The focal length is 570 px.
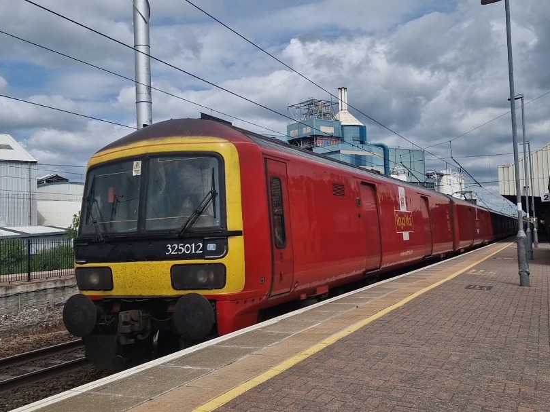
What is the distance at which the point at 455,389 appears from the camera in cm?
472

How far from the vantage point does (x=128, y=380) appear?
5.06 metres

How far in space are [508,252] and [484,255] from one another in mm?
3304

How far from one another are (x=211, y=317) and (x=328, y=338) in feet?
4.47

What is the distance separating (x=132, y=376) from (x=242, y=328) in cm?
215

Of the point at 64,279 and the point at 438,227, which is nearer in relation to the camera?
the point at 64,279

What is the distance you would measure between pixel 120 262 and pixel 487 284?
29.1 feet

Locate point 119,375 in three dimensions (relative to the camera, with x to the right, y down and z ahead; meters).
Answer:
(-1.45, 1.58, 5.29)

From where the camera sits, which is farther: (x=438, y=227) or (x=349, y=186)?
(x=438, y=227)

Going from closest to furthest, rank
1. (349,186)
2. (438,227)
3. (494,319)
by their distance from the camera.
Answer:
(494,319) → (349,186) → (438,227)

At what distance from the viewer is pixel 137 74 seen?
565 inches

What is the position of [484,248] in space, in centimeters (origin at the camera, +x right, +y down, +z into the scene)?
(1151, 236, 3233)

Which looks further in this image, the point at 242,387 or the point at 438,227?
the point at 438,227

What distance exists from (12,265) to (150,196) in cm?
1198

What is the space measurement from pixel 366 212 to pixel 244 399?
25.9 feet

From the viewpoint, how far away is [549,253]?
2743 cm

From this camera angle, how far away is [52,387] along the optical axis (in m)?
7.59

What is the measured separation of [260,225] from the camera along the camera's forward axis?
7.18 meters

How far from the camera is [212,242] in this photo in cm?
681

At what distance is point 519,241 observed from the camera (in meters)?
13.6

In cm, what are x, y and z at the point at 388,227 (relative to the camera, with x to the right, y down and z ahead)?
(262, 49, 1345)

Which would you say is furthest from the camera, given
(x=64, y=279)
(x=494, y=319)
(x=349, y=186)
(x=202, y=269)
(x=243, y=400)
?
(x=64, y=279)

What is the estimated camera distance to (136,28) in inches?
574
